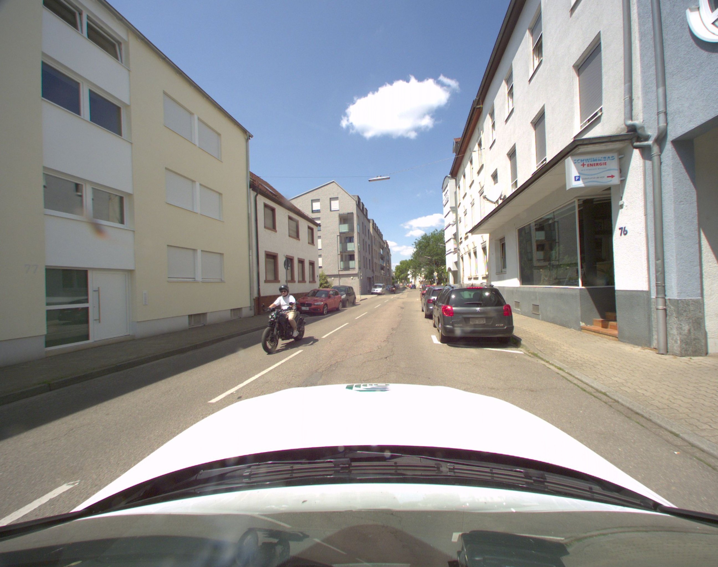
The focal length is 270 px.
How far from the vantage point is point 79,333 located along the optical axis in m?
7.19

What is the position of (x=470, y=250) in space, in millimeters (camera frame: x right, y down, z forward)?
(7955, -2331, 20115)

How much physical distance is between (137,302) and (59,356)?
2.84 meters

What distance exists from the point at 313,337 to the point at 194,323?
244 inches

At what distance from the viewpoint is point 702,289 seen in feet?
15.5

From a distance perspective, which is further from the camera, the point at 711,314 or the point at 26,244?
the point at 26,244

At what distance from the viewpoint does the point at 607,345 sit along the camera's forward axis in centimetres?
541

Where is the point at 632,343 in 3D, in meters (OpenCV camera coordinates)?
(5.35, 1.20, 5.36)

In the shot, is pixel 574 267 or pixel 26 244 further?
pixel 574 267

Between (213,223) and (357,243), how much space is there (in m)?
29.8

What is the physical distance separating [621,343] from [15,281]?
42.3 feet

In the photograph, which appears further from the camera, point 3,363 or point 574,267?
point 574,267

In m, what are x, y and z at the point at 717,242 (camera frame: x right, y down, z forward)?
(6.21, -0.69, 4.73)

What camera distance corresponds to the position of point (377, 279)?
206 ft

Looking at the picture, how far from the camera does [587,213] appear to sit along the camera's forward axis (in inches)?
282

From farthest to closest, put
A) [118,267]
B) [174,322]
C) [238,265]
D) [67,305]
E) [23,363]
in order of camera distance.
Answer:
[238,265]
[174,322]
[118,267]
[67,305]
[23,363]

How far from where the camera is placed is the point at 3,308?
18.7 feet

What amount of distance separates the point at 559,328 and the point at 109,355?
10955mm

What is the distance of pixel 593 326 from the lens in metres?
6.58

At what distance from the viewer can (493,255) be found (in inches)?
562

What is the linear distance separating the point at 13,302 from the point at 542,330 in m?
12.5

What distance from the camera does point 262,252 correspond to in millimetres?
15233

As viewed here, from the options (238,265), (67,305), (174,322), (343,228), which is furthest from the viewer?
(343,228)
